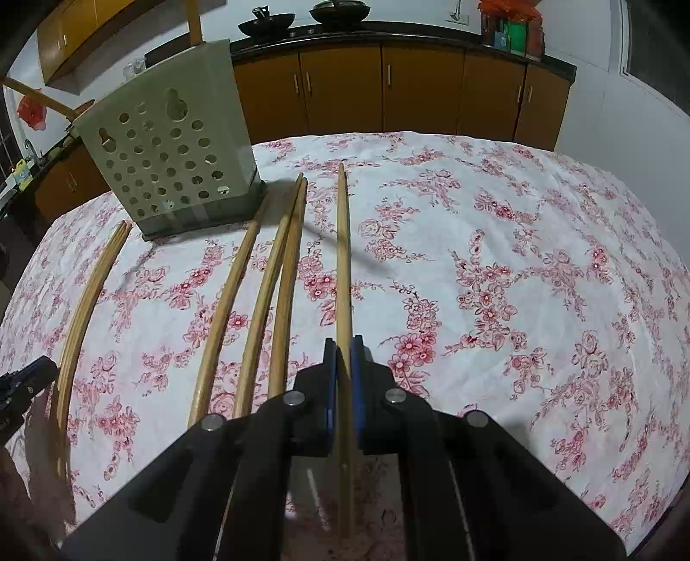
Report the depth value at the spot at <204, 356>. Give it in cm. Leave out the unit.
12.9
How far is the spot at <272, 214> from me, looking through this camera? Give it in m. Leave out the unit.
0.204
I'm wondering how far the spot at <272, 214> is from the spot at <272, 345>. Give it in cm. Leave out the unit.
11.4
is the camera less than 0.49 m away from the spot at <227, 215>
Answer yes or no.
yes
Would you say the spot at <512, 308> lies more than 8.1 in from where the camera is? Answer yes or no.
no
